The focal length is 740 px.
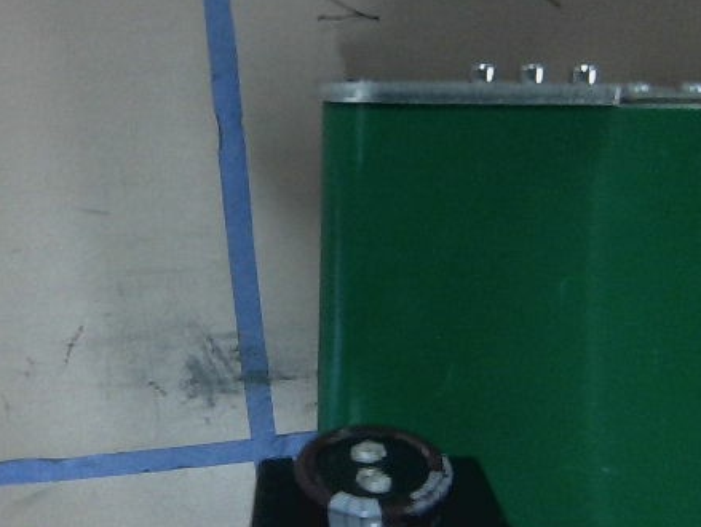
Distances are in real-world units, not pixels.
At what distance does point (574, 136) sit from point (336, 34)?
0.10 metres

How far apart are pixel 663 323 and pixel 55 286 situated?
221 mm

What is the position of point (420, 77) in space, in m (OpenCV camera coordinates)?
(0.027, -0.070, 0.280)

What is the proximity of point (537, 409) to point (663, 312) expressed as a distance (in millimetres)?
49

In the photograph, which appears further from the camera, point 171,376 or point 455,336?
point 171,376

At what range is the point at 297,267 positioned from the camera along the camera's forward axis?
0.29 meters

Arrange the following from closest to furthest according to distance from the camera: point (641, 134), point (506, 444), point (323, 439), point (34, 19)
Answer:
point (323, 439) → point (641, 134) → point (506, 444) → point (34, 19)

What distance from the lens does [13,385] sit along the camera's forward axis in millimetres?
298

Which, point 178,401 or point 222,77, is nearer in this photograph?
point 222,77

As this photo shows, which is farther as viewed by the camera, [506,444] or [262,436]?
[262,436]

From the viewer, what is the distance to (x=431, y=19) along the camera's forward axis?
0.903 ft

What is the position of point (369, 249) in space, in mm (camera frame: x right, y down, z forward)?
(6, -4, 225)

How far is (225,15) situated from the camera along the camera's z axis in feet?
0.88

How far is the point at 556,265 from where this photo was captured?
230 mm

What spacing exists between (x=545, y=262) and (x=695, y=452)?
8.3 cm

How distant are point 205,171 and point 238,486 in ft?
0.44

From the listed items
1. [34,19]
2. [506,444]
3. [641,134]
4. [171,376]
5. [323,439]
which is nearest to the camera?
[323,439]

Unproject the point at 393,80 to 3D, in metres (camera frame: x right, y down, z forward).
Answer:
(0.016, -0.069, 0.279)

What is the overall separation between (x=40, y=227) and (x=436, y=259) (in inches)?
6.21

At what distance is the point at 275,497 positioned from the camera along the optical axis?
13.6cm

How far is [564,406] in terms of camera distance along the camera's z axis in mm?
241

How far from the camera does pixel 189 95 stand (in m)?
0.28

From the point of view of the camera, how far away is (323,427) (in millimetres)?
247
